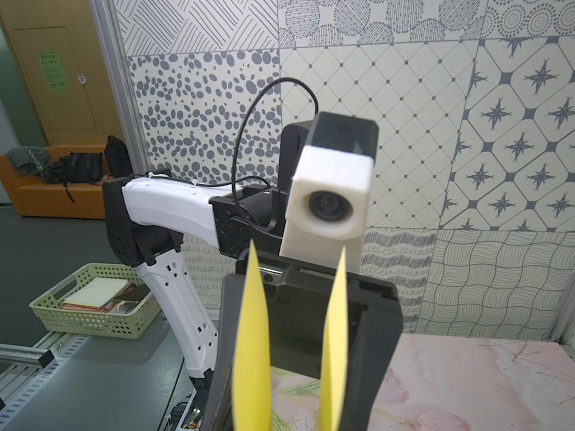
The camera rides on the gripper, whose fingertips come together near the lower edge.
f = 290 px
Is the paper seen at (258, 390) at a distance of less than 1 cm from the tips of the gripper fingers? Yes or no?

No

